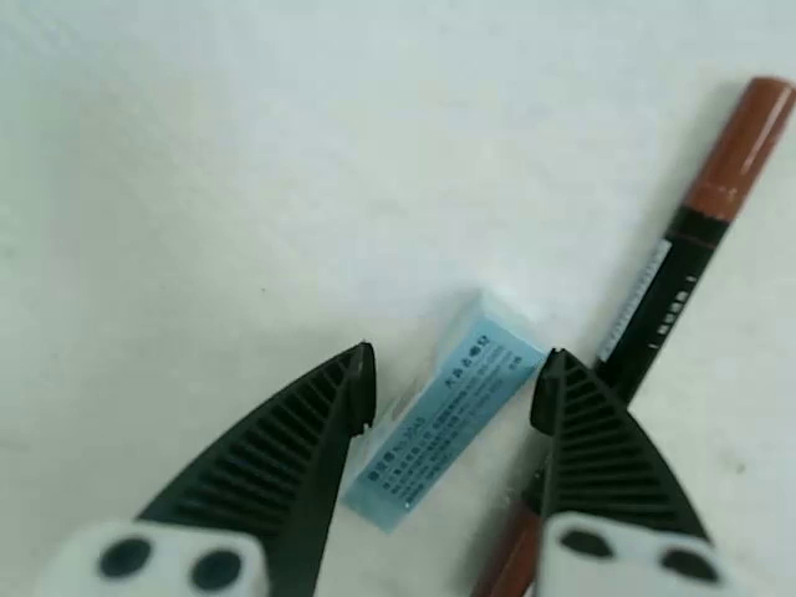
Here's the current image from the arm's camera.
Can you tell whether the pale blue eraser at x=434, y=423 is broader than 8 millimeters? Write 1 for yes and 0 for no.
1
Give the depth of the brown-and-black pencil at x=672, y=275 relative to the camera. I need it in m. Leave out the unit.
0.120
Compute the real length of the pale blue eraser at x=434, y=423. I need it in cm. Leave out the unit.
6.5
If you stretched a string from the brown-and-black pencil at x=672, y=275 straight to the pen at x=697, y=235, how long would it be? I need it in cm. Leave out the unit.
0.9
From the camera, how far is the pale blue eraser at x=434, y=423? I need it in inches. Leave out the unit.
5.3
